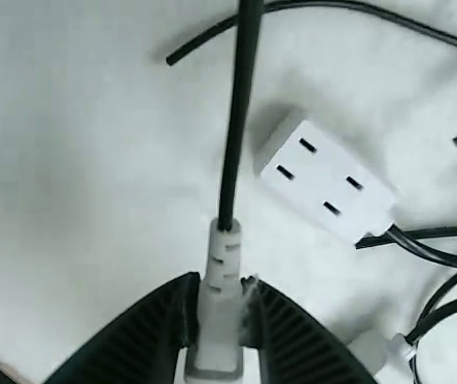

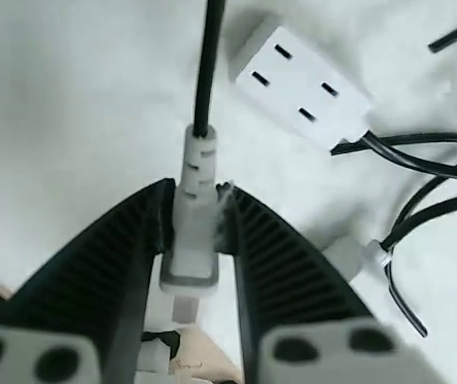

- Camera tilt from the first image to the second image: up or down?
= down
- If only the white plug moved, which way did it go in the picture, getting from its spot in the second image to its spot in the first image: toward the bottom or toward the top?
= toward the bottom
